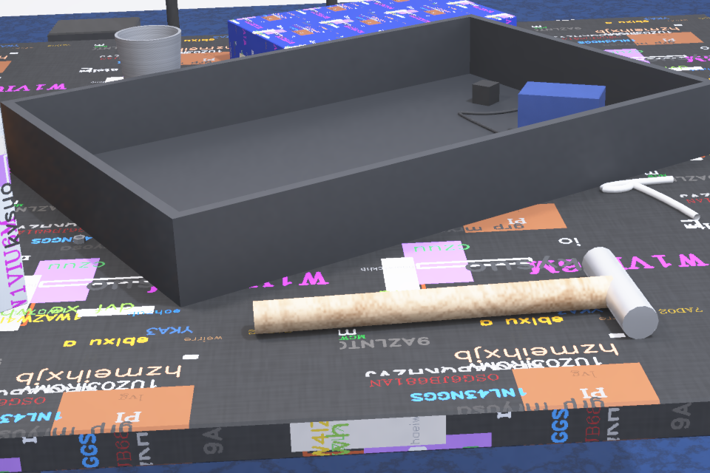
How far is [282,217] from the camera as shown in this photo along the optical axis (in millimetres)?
1029

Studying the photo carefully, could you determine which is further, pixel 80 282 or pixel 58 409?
pixel 80 282

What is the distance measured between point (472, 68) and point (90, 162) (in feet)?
2.067

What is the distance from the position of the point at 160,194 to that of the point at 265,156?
140 millimetres

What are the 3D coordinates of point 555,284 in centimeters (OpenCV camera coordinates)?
(15.1, 3.7, 96.1)

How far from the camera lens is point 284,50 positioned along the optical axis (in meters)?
1.442

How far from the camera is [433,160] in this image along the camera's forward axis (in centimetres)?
109.8

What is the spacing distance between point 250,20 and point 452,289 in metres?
0.814

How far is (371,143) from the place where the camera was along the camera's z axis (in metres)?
1.352

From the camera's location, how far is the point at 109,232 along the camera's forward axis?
1.102m

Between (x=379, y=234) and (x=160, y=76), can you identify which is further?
(x=160, y=76)

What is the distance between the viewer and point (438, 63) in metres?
1.563

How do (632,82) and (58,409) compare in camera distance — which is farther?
(632,82)

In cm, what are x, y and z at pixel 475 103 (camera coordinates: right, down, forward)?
(13.9, -15.4, 147.5)

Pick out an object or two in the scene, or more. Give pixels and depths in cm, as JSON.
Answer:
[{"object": "hammer", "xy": [471, 302], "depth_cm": 95.2}]

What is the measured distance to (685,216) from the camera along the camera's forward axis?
1.144m

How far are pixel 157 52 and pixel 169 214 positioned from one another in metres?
0.434

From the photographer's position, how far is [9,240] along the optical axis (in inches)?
38.99
